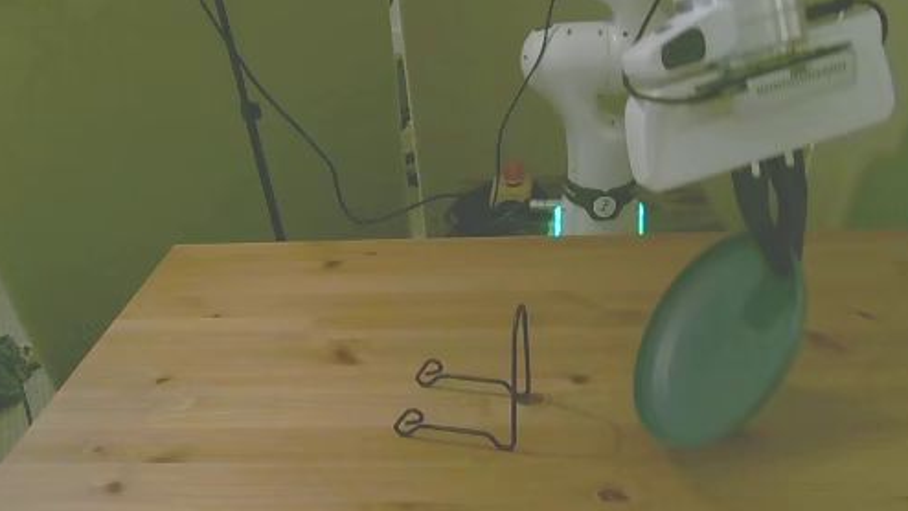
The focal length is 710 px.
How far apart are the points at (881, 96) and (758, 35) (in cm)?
12.0
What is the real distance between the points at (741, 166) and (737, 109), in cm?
4.3
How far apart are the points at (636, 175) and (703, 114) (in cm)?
6.3
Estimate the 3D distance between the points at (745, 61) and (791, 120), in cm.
6.0
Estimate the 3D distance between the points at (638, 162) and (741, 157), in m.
0.077
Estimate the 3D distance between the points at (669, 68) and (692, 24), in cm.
3.4
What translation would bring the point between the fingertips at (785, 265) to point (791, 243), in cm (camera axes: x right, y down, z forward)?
-0.3, -1.7, -1.7
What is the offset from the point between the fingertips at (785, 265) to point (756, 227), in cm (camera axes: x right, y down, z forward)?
-2.7, -3.0, -1.0
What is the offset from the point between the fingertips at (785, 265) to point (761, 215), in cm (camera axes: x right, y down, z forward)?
-2.9, -3.7, -2.6
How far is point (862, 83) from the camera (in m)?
0.518
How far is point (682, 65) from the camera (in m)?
0.486
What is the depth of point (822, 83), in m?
0.515
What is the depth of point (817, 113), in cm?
52.0
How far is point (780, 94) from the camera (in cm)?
51.6
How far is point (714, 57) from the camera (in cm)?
48.4
